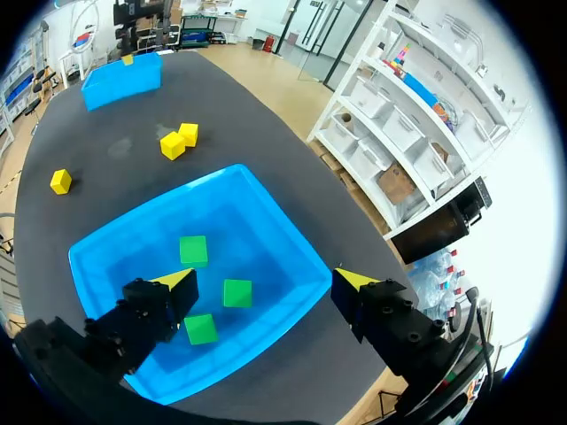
- Pixel [311, 268] is less than 110 millimetres from camera, true? True or false?
- false
- How far does pixel [383, 298] sit from pixel [318, 50], in mm?
- approximately 3390 millimetres
- Quick one: pixel [383, 298] nearer the lens than pixel [318, 364]? True or false?
- true
- pixel [318, 50] further from lens than pixel [152, 135]
True or false?
- true
